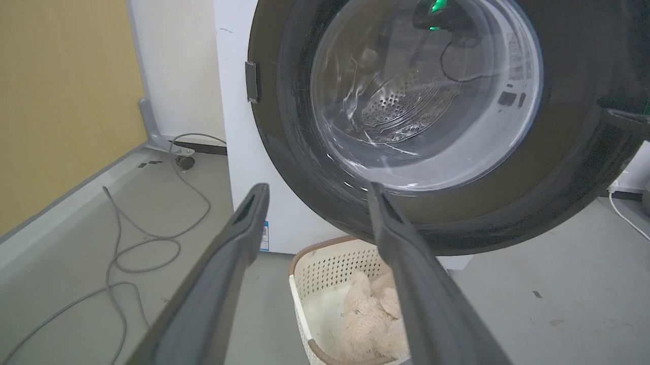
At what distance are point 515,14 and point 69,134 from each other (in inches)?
43.25

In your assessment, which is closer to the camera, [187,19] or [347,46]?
[347,46]

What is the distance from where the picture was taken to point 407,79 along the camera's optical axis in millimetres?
465

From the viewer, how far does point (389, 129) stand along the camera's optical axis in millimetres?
517

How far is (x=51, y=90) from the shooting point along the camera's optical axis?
634 mm

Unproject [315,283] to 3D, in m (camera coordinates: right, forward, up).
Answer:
(-0.018, 0.589, -0.255)

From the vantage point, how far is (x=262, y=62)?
38.3cm

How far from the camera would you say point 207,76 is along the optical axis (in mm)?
972

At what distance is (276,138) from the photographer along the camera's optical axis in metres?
0.45

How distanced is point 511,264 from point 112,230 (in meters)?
1.23

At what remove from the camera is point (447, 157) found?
19.61 inches

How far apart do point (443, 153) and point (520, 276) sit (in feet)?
1.77

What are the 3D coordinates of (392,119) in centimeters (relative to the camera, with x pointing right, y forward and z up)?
(14.2, 50.8, 11.6)

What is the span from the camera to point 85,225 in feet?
2.40

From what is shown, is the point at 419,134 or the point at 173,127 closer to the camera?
the point at 419,134

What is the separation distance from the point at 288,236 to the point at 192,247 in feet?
0.97

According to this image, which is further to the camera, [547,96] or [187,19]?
[187,19]

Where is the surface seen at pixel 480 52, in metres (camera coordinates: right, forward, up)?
(0.263, 0.405, 0.208)

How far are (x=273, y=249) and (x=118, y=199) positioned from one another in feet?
2.02

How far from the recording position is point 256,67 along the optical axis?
15.07 inches

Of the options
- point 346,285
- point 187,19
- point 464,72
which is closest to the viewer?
point 464,72

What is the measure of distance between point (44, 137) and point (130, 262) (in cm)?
41.7

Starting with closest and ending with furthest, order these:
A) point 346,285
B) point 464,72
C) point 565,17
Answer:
point 565,17 < point 464,72 < point 346,285
